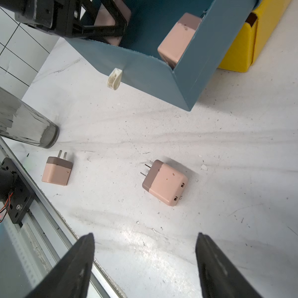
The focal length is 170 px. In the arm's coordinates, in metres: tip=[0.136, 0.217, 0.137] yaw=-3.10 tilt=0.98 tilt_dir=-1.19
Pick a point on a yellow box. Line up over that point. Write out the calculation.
Yellow box: pixel (240, 46)
Going straight down, the gripper lands at: (193, 239)
Error right in the image: about 0.089 m
Error up in the image: about 0.195 m
Image right, in the arm's axes = (cos(yaw), sin(yaw)) = (cos(-3.10), sin(-3.10)) = (-0.999, -0.042)
Image up, in the arm's axes = (-sin(yaw), cos(yaw)) = (0.042, -0.999)
Move = error right * image right + error up * image up = 0.089 * (-0.999, -0.042) + 0.195 * (0.042, -0.999) = (-0.081, -0.199) m
Goal = tip + move = (0.136, 0.217) + (-0.081, -0.199) = (0.055, 0.018) m
Length of the move = sqrt((-0.081)^2 + (-0.199)^2) = 0.215 m
Lined up before moving (within 0.02 m)? 0.215 >= 0.02, so no
